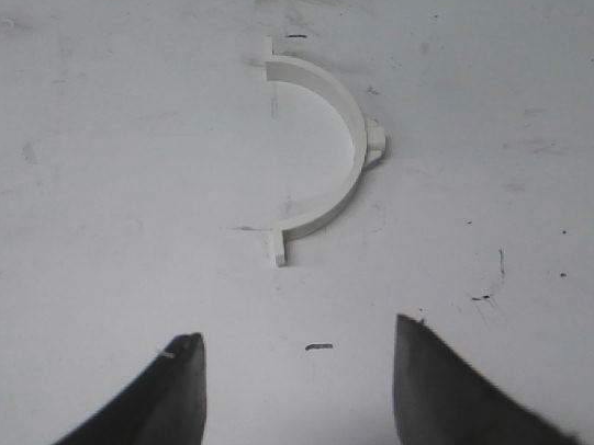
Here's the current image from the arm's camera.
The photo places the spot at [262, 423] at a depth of 29 centimetres.
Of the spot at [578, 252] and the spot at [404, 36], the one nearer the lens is the spot at [578, 252].
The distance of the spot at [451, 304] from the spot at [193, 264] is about 15 centimetres.
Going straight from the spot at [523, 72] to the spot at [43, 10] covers 34 centimetres.
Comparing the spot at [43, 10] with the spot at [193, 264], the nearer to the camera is the spot at [193, 264].
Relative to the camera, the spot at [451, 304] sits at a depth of 31 centimetres.
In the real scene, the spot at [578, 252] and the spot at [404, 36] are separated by 18 centimetres, point to point.
